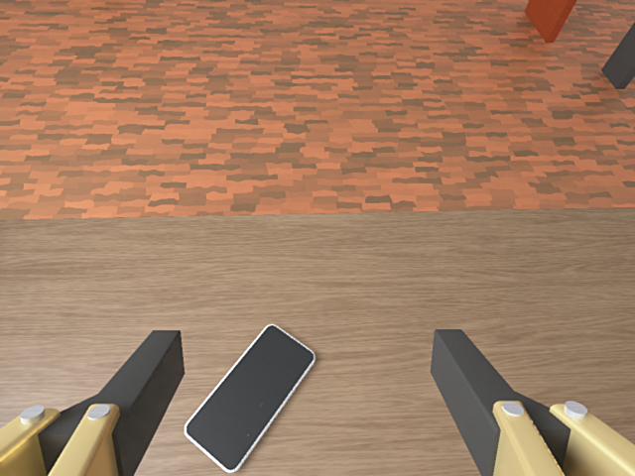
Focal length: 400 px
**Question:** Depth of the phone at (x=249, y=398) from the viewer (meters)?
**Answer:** About 0.456 m from the camera.

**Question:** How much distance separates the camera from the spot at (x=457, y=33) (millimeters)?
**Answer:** Roughly 2339 mm.

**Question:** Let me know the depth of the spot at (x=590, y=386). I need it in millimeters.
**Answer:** About 490 mm from the camera.

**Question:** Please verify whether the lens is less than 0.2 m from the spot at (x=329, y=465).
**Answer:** no

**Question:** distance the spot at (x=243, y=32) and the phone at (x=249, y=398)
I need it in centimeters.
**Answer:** Roughly 226.1 cm in a straight line.

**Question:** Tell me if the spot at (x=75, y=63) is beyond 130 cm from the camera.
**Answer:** yes

